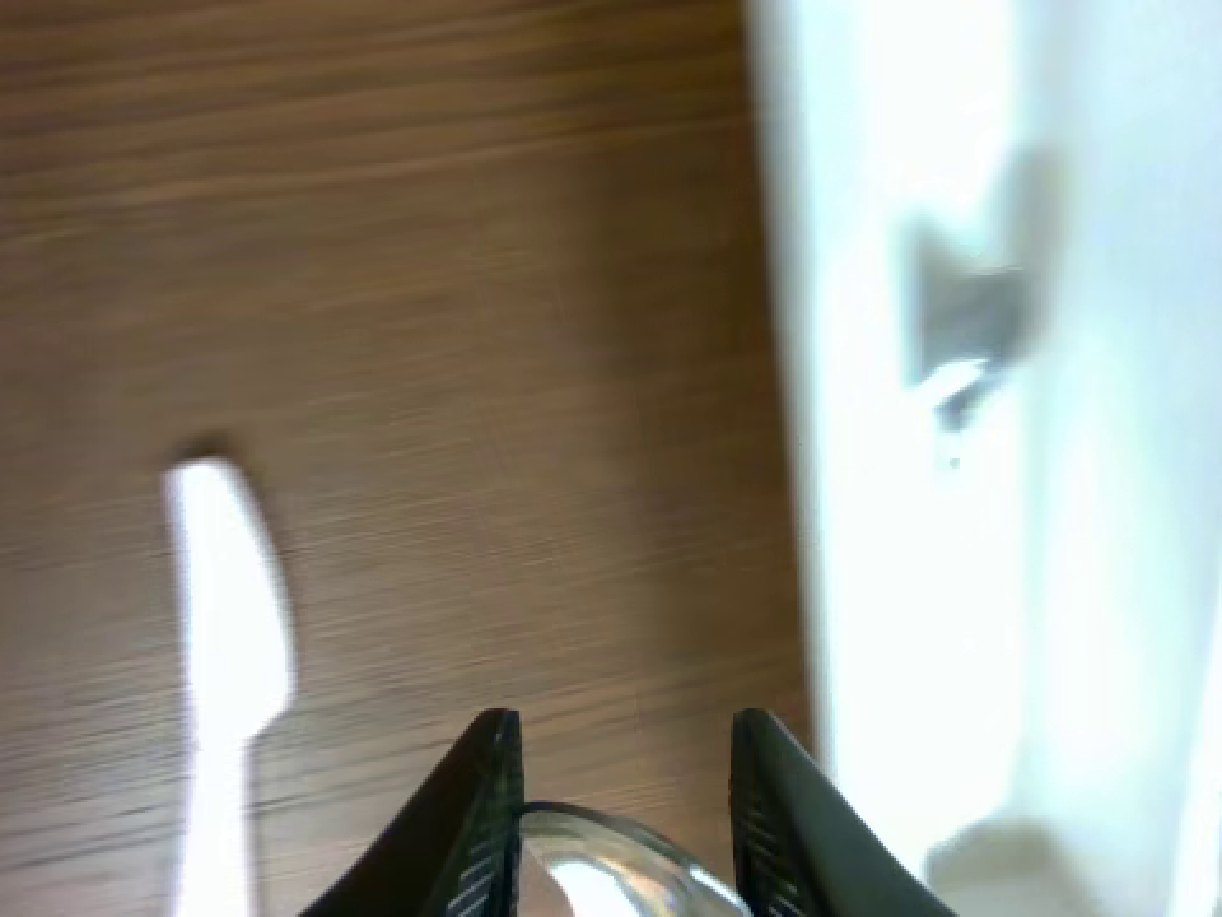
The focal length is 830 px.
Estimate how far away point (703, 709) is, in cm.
23.6
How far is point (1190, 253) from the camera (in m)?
0.197
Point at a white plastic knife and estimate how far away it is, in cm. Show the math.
Location: (235, 602)
Edge pixels: (190, 688), (292, 686)
Size in pixels = √((292 − 190)² + (688 − 686)²) = 102 px
Actual size ≈ 2.6 cm
Distance from the camera = focal length × actual size / size in pixels = 830 × 2.6 / 102 = 21.2 cm
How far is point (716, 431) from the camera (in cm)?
20.3
